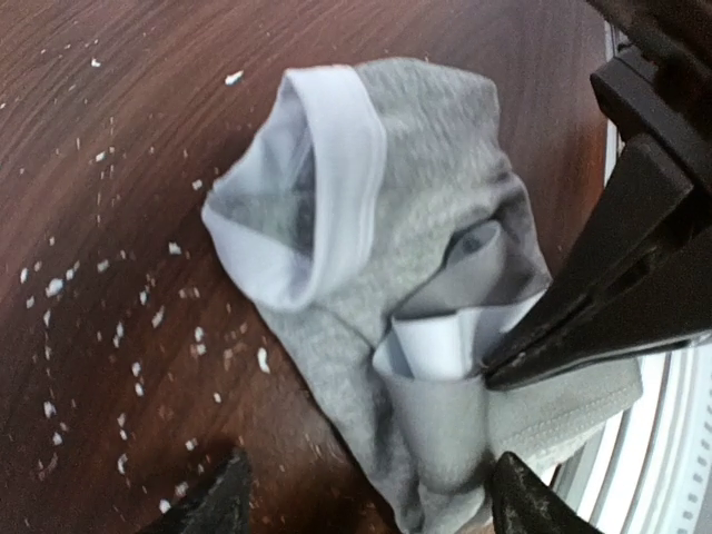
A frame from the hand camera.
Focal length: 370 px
The grey underwear at (445,223) or the spot at pixel (142,26), farther from camera?

spot at pixel (142,26)

The bench at (111,167) is how far from the camera (m)?

0.110

How much distance separates the camera from the spot at pixel (412,350) (m)?

0.099

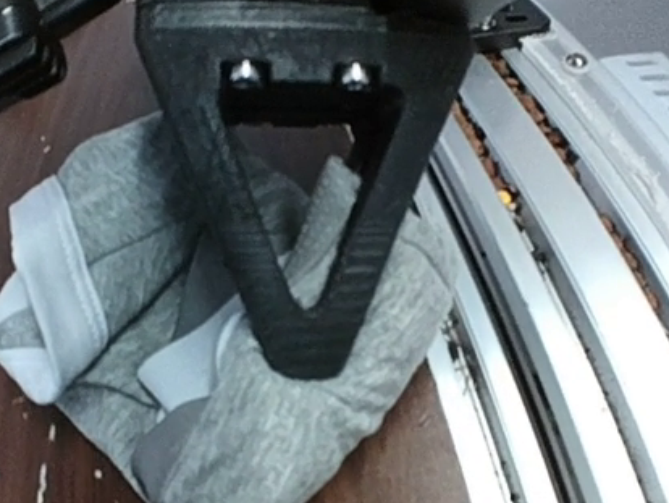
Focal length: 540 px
The spot at pixel (558,251) or the spot at pixel (398,246), farther from camera?

spot at pixel (558,251)

The spot at pixel (580,81) is how far from the camera (m)?

0.211

How much distance separates the camera from the spot at pixel (333,181) (m)?

0.118

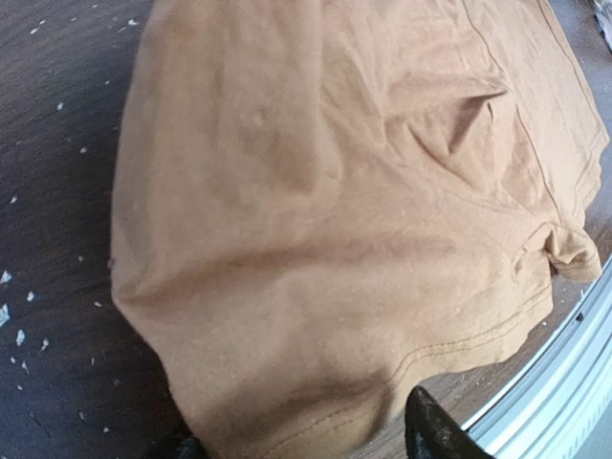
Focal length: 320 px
The spot at pixel (407,14) or the spot at pixel (163,413), farther from camera?

spot at pixel (407,14)

The underwear at (334,210) is how far from the camera (m)?

0.102

How much distance separates the camera from the spot at pixel (455,136) (m)?

0.121

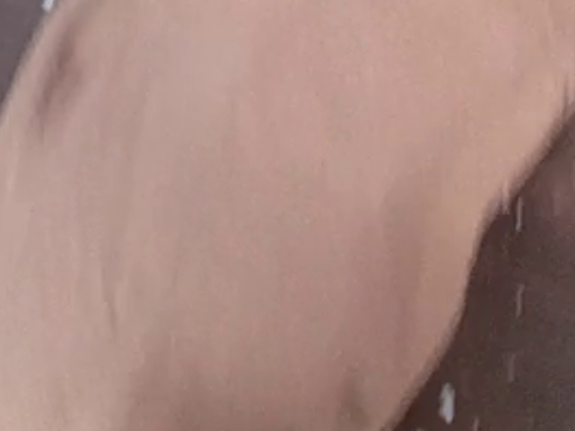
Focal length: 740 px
The spot at pixel (565,311) is how far from the camera (m)?

0.142

How much distance separates the camera from the spot at pixel (405,414) (m)?

0.146

